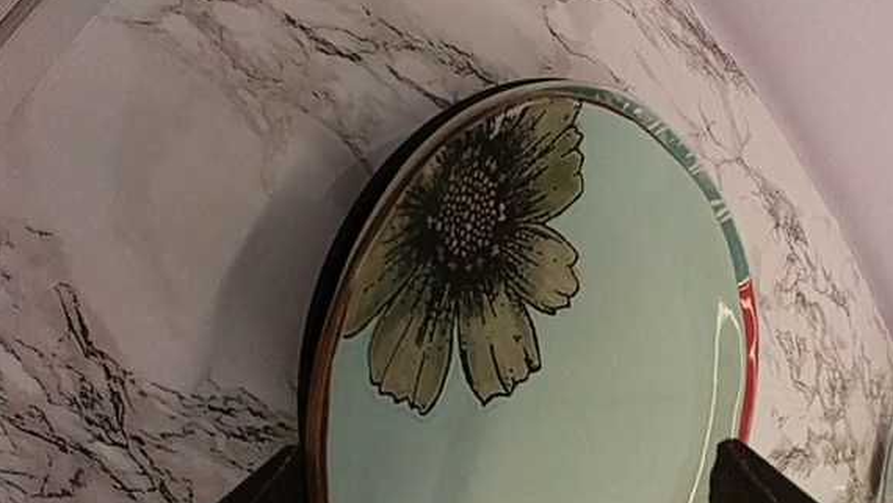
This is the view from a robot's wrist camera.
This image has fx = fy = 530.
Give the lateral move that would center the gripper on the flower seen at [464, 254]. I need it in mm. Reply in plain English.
The lateral offset of the flower seen at [464, 254] from the gripper fingertips is 13 mm left.
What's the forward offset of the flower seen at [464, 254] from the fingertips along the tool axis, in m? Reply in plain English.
Only counting the approach direction, the flower seen at [464, 254] is forward of the fingertip plane by 0.067 m.
